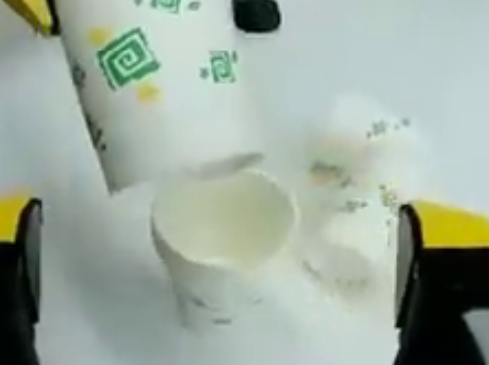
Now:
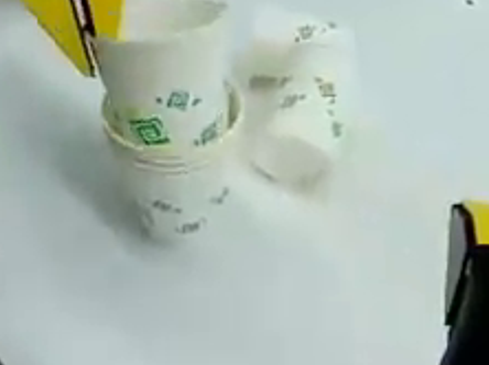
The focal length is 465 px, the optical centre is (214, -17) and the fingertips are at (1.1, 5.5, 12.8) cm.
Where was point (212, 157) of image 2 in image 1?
[262, 243]
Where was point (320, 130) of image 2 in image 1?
[375, 241]
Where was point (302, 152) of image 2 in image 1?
[354, 261]
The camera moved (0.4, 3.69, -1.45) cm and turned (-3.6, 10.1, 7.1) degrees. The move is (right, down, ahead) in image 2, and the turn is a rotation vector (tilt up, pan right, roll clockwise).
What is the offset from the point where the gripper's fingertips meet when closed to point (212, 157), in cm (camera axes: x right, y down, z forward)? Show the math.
Same point in image 1: (262, 243)
Lens distortion: too large to triangulate
Depth by eye ≈ 21.6 cm
Right of the camera ≈ -0.1 cm
Down from the camera ≈ 8.5 cm
From the fingertips = (right, down, depth) - fingertips = (-0.1, 8.5, 21.6) - (1.1, 5.5, 12.8) = (-1.2, 3.0, 8.8) cm
Between the fingers? no
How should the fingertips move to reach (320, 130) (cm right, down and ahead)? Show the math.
Same point in image 1: (375, 241)
Lens distortion: too large to triangulate
Depth by eye ≈ 27.5 cm
Right of the camera ≈ 6.6 cm
Down from the camera ≈ 9.3 cm
From the fingertips = (right, down, depth) - fingertips = (6.6, 9.3, 27.5) - (1.1, 5.5, 12.8) = (5.5, 3.8, 14.7) cm
Between the fingers? no
